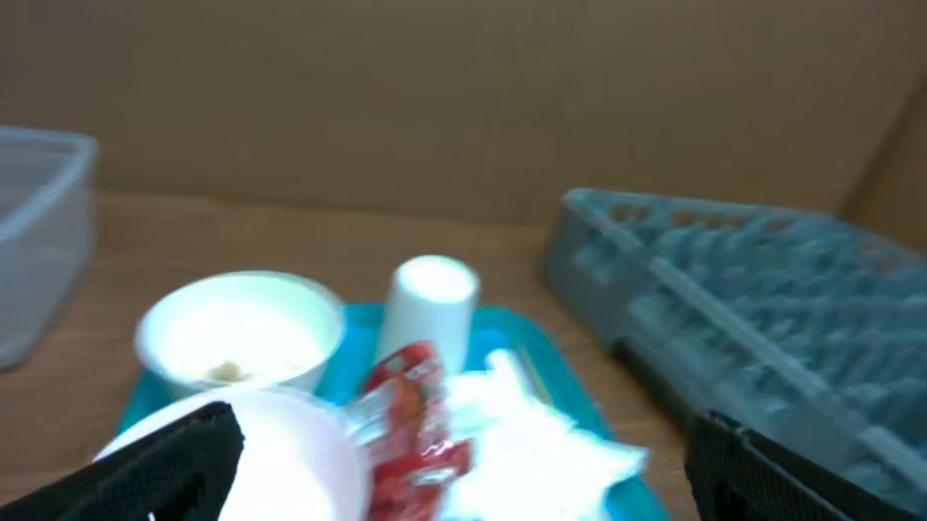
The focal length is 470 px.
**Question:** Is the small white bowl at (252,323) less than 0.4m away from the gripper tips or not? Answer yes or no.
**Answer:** Yes

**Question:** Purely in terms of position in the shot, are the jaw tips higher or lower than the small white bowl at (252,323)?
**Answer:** Lower

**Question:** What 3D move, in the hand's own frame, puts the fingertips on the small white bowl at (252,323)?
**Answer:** 0.153m left / 0.117m down / 0.213m forward

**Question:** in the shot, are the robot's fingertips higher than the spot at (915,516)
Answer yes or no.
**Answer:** Yes

